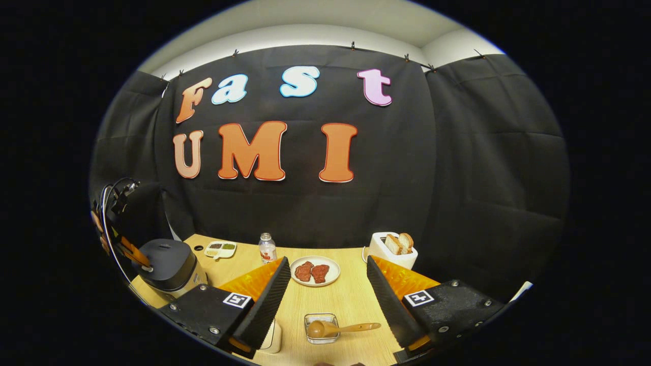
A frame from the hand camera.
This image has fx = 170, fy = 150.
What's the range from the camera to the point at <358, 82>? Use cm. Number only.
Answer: 65.8
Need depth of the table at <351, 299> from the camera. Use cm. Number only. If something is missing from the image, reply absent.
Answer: 40.0
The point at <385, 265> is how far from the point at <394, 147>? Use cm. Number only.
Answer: 74.2
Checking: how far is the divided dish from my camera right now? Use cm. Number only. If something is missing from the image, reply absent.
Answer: 60.3
